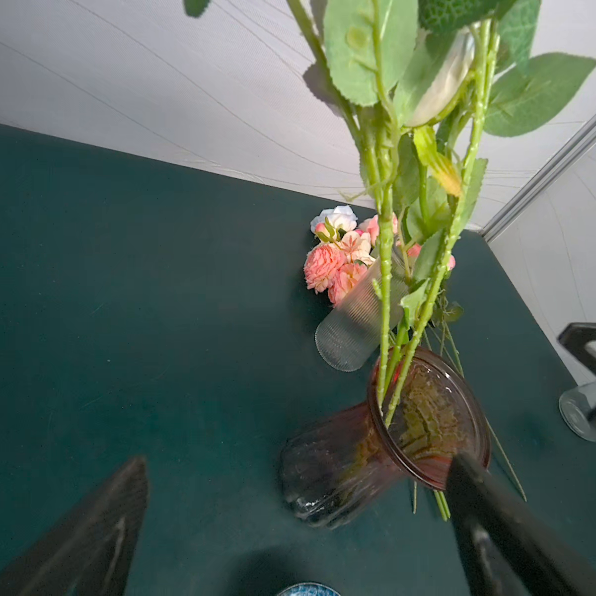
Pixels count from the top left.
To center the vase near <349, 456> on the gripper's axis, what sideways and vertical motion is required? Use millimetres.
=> 44 millimetres to the right, then 152 millimetres down.
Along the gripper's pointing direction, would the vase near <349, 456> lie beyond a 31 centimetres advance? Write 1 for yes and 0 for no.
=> 0
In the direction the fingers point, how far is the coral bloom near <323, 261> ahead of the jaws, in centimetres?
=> 41.1 centimetres.
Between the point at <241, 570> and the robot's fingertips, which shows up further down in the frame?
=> The point at <241, 570>.
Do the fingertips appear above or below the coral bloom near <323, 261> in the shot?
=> Below.
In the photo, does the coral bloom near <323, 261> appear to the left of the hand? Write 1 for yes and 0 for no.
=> 0
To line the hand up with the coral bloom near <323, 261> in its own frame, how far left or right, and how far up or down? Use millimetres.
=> 41 millimetres to the right, then 107 millimetres down.
